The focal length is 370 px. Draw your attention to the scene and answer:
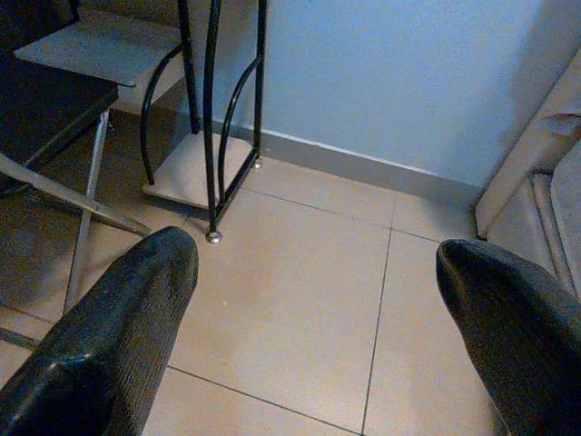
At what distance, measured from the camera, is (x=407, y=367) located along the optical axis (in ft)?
2.52

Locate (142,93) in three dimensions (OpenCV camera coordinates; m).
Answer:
(-0.338, -0.286, 0.845)

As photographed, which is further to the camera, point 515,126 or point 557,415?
point 515,126

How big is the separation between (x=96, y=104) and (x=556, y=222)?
0.88 m

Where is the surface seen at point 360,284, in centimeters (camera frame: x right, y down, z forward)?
(17.4, 16.5, 89.8)

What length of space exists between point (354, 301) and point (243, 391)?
1.043ft

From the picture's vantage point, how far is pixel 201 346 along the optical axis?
769 millimetres

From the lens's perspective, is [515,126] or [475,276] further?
[515,126]

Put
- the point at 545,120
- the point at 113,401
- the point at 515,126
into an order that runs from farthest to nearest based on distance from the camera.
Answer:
1. the point at 515,126
2. the point at 545,120
3. the point at 113,401

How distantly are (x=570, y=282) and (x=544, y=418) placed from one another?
70.5 centimetres

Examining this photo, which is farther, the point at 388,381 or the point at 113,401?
the point at 388,381

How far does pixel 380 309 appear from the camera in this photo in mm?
856

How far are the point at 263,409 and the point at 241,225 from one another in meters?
0.47

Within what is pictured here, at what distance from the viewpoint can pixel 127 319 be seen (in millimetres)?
62

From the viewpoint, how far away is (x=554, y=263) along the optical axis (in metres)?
0.67

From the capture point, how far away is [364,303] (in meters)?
0.86

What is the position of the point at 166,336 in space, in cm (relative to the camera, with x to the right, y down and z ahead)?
(-2.6, 2.6, 7.9)

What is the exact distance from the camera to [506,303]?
72 mm

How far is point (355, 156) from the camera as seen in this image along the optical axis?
113.0 centimetres

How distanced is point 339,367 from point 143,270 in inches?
29.93

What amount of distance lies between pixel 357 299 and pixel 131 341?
2.777 ft

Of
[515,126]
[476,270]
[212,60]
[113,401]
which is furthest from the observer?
[515,126]

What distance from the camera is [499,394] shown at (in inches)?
2.99
